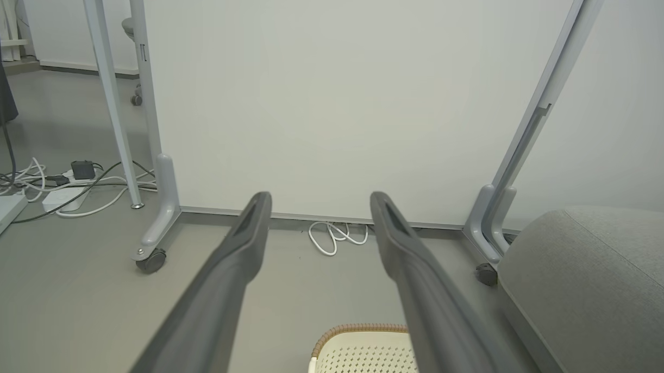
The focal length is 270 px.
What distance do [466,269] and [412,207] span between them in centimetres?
24.9

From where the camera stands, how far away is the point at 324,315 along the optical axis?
619mm

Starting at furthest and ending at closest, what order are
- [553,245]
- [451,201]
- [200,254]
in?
[451,201], [200,254], [553,245]

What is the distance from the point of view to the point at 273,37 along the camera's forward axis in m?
0.572

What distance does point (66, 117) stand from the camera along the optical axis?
146.5 cm

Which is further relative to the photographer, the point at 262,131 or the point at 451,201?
the point at 451,201

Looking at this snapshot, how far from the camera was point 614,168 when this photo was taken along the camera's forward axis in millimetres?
803

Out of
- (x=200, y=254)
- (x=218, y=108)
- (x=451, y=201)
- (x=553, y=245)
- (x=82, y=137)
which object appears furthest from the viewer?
(x=82, y=137)

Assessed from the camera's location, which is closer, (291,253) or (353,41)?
(353,41)

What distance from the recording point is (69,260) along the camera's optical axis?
63.9 cm

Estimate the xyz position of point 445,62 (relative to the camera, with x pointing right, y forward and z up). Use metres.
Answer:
(0.274, 0.626, 0.297)

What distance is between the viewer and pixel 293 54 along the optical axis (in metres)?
0.593

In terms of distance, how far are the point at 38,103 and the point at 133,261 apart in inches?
71.18

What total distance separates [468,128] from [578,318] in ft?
1.565

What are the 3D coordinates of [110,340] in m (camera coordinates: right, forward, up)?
(-0.433, 0.498, -0.303)

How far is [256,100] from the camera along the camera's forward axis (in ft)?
2.089

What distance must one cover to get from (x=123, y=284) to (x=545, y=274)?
917 mm

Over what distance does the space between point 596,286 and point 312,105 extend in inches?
25.57

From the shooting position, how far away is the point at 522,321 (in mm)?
561

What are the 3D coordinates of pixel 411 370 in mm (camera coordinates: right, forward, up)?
(146, 485, -339)

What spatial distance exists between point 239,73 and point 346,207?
469 mm

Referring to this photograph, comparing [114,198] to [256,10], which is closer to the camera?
[256,10]

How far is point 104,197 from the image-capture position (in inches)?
34.40
